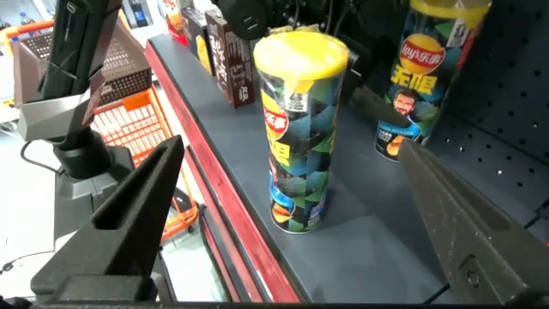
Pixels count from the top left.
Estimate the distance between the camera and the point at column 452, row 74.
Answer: ~31.4 centimeters
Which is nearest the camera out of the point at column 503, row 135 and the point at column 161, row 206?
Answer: The point at column 161, row 206
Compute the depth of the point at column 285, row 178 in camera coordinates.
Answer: ~26.5 centimeters
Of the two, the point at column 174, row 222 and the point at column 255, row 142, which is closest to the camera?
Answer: The point at column 255, row 142
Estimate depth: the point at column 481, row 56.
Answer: ~33.5 centimeters
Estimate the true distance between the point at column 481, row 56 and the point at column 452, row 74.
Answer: ~6.0 centimeters
